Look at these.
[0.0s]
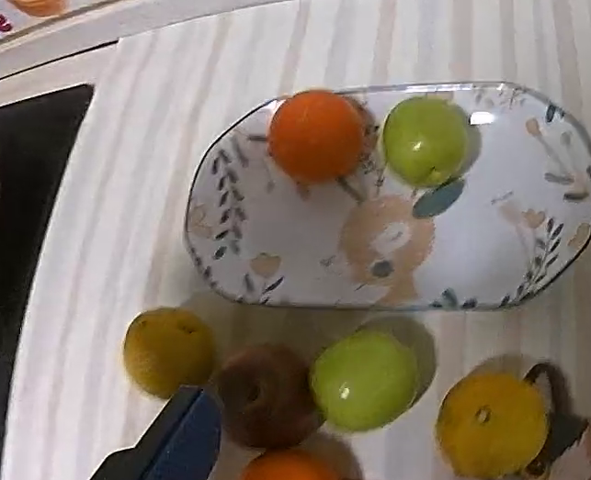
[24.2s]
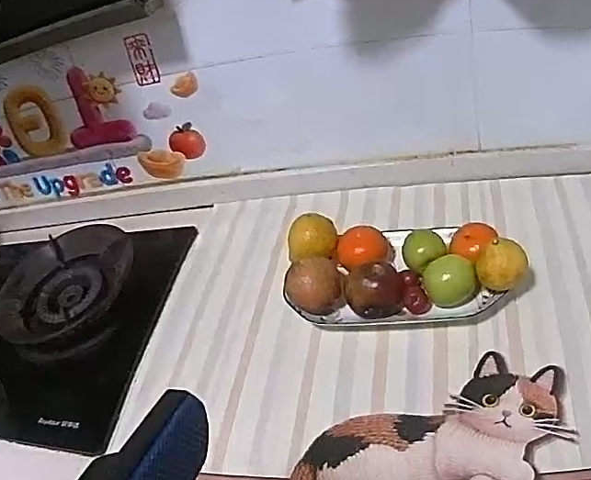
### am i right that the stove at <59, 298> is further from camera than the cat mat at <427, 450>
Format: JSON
{"estimate": true}

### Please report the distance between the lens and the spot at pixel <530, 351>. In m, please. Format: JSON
{"estimate_m": 0.558}

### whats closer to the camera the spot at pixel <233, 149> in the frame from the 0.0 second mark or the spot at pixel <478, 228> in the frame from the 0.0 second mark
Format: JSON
{"estimate": "spot at pixel <478, 228> in the frame from the 0.0 second mark"}

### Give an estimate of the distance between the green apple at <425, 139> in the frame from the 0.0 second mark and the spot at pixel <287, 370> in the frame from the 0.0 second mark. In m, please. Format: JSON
{"estimate_m": 0.158}

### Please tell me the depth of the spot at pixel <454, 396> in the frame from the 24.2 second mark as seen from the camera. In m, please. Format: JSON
{"estimate_m": 0.544}

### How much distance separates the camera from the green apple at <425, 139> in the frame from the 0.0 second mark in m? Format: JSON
{"estimate_m": 0.331}

